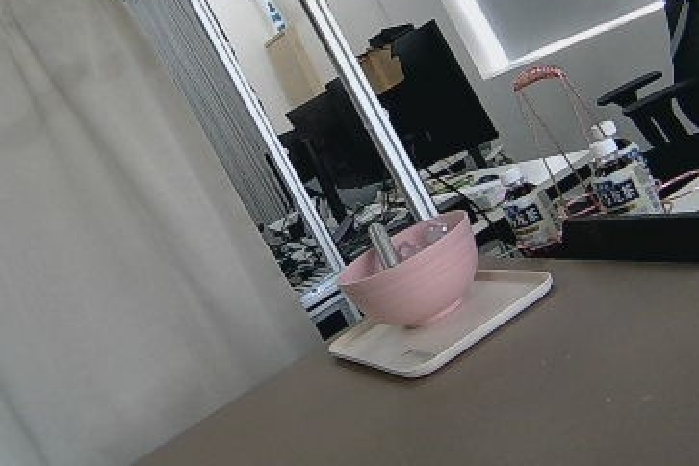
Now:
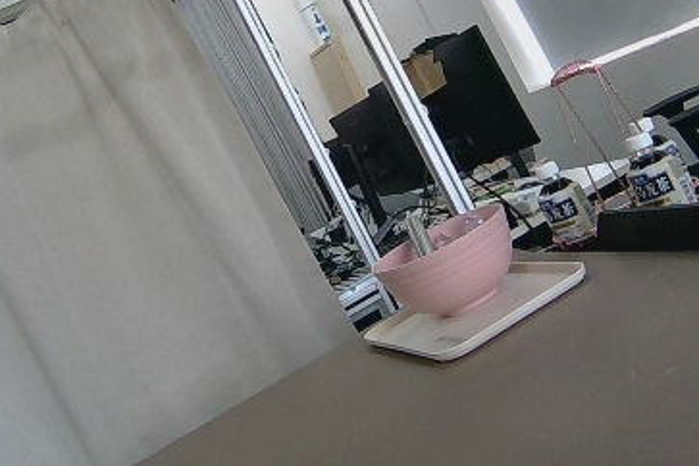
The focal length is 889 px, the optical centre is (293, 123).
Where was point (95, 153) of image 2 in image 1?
[47, 158]
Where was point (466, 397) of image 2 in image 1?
[437, 420]
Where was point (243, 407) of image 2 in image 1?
[206, 423]
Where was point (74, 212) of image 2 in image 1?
[26, 220]
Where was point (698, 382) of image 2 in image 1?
[676, 410]
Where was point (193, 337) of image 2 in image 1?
[153, 345]
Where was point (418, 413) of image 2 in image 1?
[388, 436]
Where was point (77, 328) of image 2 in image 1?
[33, 339]
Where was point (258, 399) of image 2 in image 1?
[222, 415]
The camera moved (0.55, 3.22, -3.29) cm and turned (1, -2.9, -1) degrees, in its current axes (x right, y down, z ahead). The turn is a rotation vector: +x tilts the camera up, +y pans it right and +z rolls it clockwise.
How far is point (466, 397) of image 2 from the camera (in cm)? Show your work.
Same point in image 1: (437, 420)
Lens distortion: small
With the camera's turn undone = (437, 420) rotated by (-1, 2.9, 1) degrees = (479, 443)
Shift in y = 443 - 397 = 46 px
Pixels from centre = 443 - 123 = 320 px
Depth = (focal length * move down - pixels from centre * move ahead) / shift = (889 * 3.22 - 320 * (-3.29)) / 46 = (2862.58 - (-1052.8)) / 46 = 3915.38 / 46 = 85.1 cm
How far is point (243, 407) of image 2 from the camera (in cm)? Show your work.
Same point in image 1: (206, 423)
Lens distortion: small
With the camera's turn undone = (206, 423) rotated by (-1, 2.9, 1) degrees = (245, 438)
Shift in y = 438 - 407 = 31 px
Pixels from centre = 438 - 123 = 315 px
Depth = (focal length * move down - pixels from centre * move ahead) / shift = (889 * 3.22 - 315 * (-3.29)) / 31 = (2862.58 - (-1036.35)) / 31 = 3898.93 / 31 = 125.8 cm
